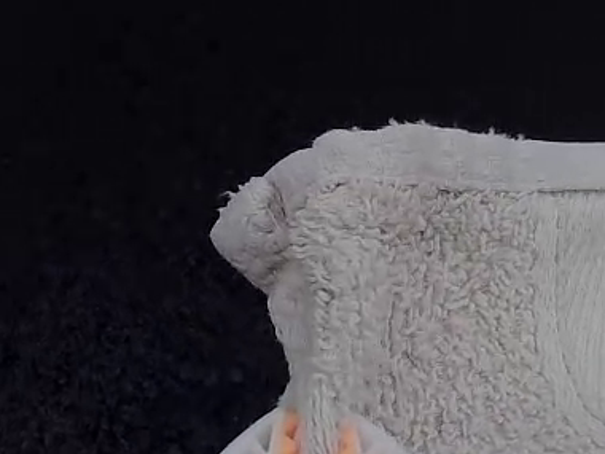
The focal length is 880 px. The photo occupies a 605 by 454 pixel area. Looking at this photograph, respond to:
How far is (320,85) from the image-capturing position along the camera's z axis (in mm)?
252

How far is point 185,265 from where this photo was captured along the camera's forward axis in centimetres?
20.8

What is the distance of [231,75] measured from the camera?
0.251 m

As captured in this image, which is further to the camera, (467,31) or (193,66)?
(467,31)

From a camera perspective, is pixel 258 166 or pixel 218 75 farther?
pixel 218 75

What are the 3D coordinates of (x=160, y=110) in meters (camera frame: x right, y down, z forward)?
(-0.040, -0.033, 0.239)

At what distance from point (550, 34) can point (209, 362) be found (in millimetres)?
168

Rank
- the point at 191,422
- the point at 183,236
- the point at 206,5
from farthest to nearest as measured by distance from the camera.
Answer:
the point at 206,5, the point at 183,236, the point at 191,422

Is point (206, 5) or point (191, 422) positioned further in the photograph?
point (206, 5)

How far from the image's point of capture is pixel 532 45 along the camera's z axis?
27.7cm

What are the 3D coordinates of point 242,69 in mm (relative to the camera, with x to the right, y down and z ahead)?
(-18, -46, 253)

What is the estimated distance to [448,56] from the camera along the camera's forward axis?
0.876 feet

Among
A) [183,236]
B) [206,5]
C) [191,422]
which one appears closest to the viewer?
[191,422]

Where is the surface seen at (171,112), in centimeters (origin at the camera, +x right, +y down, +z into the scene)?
(-3.6, -3.2, 23.9)

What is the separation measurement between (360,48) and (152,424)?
137 mm

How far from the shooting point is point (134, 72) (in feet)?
0.817

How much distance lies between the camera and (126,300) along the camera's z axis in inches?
7.87

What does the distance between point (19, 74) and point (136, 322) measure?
9.5cm

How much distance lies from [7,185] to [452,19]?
0.152 m

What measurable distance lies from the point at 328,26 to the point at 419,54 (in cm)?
3.0

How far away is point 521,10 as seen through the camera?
0.948ft

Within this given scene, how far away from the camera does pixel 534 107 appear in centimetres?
25.6
